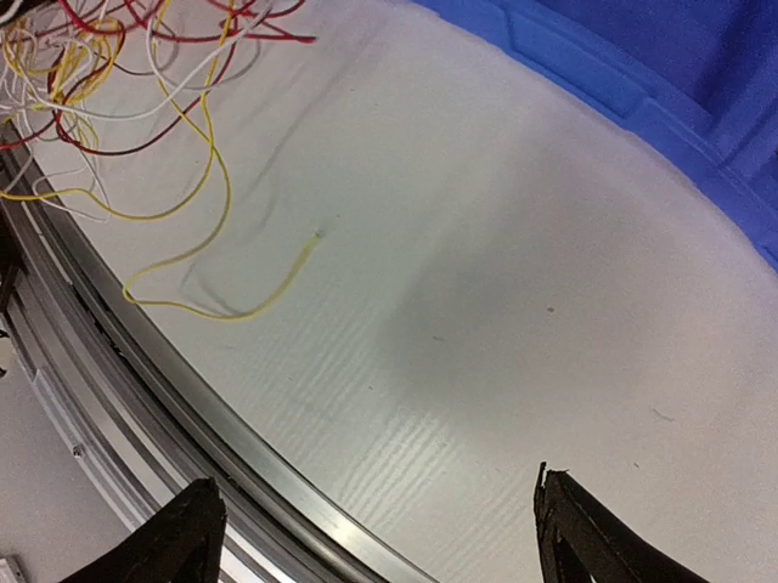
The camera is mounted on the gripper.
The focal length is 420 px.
How long is a straight line from the fingertips to the metal rail near (146, 389)?
A. 5.1 centimetres
B. 22.2 centimetres
C. 10.7 centimetres
D. 46.1 centimetres

B.

